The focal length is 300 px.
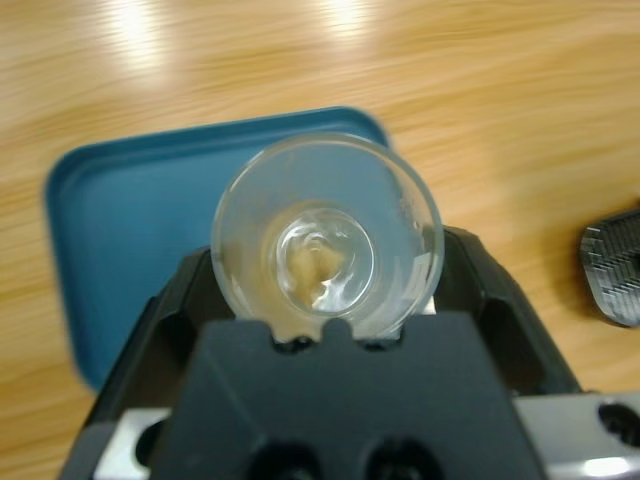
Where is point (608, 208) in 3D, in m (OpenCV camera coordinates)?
(0.241, -0.043, 0.249)

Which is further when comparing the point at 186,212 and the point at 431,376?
the point at 186,212

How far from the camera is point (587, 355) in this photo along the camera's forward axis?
233mm

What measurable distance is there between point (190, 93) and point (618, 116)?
1.208 ft

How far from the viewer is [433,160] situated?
0.772ft

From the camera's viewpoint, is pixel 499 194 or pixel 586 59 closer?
pixel 499 194

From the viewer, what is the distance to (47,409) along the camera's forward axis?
0.189 m

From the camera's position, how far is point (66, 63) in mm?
209

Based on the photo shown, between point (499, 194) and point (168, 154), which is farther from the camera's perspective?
point (499, 194)

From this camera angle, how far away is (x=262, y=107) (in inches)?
8.78

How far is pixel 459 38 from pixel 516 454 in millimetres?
311

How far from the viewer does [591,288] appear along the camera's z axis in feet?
0.698

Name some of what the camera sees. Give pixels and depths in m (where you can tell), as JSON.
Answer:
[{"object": "cup", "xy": [327, 237]}, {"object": "tray", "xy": [131, 221], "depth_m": 0.205}]

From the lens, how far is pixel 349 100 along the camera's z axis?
232 millimetres

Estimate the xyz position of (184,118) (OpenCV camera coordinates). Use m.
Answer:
(-0.103, -0.103, 0.216)

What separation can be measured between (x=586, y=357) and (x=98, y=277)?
0.369 meters

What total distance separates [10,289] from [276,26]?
0.268 metres

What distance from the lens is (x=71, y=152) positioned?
0.658 feet
